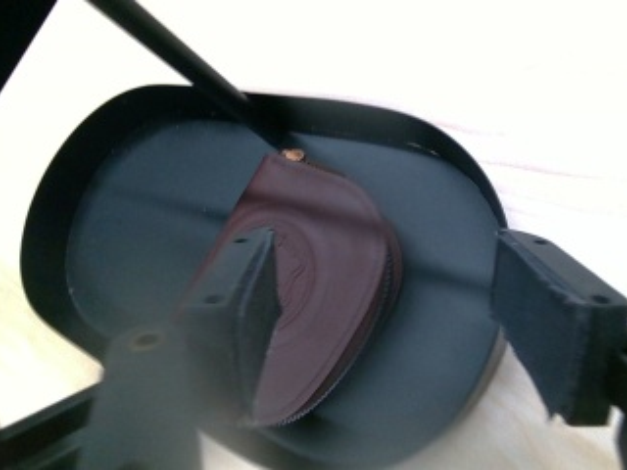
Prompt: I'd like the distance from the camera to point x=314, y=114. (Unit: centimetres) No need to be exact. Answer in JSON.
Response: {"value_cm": 21}

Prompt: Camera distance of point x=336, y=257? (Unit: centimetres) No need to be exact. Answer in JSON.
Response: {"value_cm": 17}

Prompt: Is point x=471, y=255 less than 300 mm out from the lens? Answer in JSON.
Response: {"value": true}

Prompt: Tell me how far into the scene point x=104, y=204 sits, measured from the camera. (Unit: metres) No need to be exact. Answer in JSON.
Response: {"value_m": 0.30}

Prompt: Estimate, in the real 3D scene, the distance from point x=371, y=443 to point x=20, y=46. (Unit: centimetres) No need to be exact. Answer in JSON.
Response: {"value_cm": 53}

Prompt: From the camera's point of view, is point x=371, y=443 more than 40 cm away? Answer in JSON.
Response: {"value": false}

